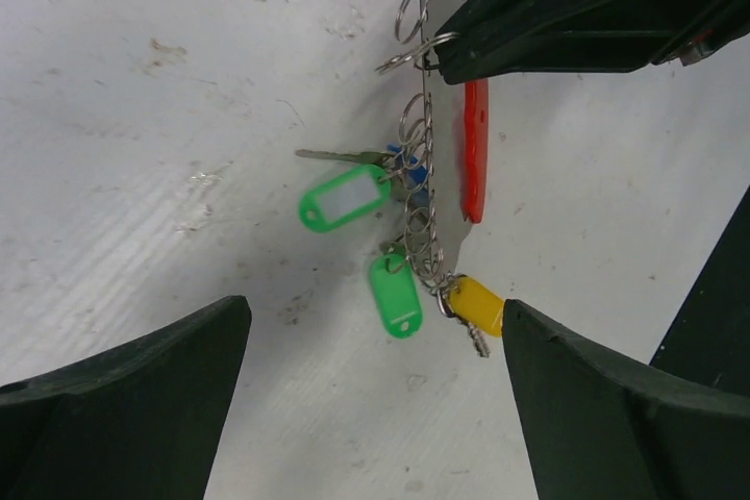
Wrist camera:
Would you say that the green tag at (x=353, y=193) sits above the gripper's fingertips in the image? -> yes
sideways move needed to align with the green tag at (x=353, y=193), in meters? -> 0.014 left
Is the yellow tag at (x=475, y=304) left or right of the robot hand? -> right
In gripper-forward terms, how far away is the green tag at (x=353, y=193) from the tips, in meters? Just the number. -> 0.090
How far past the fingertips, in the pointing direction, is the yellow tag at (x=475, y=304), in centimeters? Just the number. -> 5.9
